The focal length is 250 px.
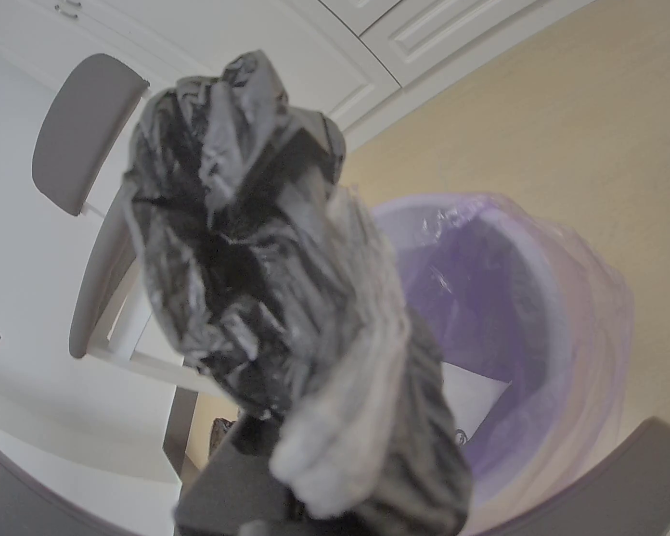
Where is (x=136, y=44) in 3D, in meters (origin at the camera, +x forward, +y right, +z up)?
(0.390, -0.552, 0.617)

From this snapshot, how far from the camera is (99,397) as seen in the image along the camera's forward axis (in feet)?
1.98

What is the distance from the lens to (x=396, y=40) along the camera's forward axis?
1.454 ft

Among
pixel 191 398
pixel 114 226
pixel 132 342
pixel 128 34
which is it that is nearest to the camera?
pixel 114 226

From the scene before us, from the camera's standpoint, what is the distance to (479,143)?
0.44 meters

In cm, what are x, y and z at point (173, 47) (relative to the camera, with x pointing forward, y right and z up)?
(42.3, -43.1, 59.1)

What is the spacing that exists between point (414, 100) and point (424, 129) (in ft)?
0.38

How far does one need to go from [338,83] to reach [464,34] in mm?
352

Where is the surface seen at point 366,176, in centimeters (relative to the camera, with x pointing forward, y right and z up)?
(67.4, 9.3, 25.5)

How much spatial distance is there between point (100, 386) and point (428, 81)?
1.43m

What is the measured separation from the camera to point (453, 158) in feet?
1.56

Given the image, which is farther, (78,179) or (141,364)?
(78,179)

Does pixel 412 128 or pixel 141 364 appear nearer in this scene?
pixel 141 364

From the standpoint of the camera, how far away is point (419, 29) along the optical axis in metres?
0.41

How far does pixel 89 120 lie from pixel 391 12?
740 mm

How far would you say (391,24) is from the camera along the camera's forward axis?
40.8cm

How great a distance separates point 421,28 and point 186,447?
153.2 cm

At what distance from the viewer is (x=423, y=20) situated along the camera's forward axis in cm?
39.4

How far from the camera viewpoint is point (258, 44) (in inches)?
17.75

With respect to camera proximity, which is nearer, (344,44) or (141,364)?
(141,364)

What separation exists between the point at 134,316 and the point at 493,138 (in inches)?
26.81

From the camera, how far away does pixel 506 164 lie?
383 mm

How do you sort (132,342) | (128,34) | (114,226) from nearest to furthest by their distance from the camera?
(114,226), (132,342), (128,34)
